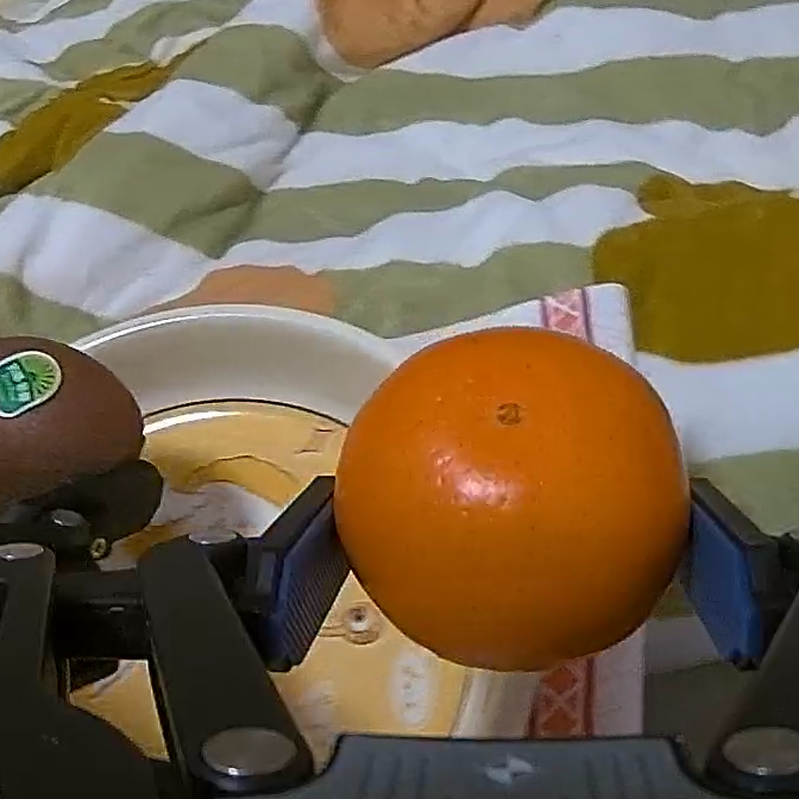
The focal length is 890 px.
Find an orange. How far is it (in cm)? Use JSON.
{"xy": [509, 478], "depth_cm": 11.1}
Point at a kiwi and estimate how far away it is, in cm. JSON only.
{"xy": [33, 414], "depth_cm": 19.6}
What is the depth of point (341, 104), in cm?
71.9
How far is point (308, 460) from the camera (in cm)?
26.7
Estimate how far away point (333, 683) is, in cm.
22.2
